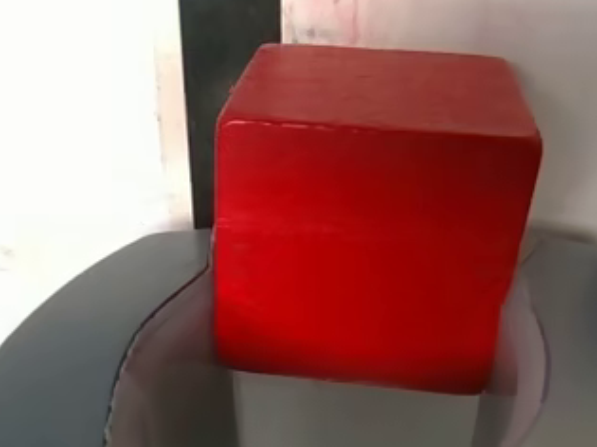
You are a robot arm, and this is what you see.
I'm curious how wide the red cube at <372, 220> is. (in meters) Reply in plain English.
Width-wise, the red cube at <372, 220> comes in at 0.040 m.
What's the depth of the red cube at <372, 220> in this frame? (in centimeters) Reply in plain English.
From the lens, the red cube at <372, 220> is about 9.6 cm away.
